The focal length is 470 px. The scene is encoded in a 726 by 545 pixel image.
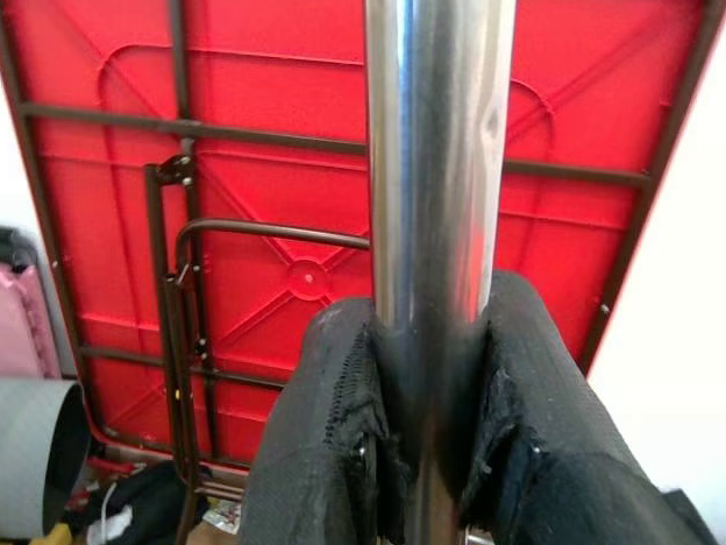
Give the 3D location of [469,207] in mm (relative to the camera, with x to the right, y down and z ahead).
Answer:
(14, -8, 62)

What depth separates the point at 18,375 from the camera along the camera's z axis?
2.963 feet

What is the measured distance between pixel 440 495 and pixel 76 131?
2.592 ft

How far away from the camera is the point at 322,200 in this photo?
0.671 m

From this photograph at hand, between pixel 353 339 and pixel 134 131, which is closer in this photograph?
pixel 353 339

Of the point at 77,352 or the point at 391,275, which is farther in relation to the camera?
the point at 77,352

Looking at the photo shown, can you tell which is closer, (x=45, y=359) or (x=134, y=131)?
(x=134, y=131)

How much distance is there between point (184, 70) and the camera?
2.031 feet

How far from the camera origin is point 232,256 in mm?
730

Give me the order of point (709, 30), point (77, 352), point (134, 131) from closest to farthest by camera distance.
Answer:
point (709, 30) < point (134, 131) < point (77, 352)

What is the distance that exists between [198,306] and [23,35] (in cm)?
44.5

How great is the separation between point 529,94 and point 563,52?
5.7cm

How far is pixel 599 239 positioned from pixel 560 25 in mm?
280

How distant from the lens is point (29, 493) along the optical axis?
30.39 inches

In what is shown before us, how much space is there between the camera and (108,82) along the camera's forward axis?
64.9 centimetres

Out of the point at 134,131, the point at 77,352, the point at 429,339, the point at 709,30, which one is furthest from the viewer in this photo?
the point at 77,352

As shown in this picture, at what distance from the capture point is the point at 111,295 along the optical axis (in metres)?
0.805

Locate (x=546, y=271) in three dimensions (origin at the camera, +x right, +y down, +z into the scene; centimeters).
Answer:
(26.3, -0.1, 67.6)

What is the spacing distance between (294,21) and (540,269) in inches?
18.35

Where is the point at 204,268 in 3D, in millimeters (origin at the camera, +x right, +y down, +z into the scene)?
(-250, -6, 744)

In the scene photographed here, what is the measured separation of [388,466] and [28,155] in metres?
0.841

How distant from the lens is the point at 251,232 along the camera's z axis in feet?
2.134

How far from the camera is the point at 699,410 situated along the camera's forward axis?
78.9 centimetres
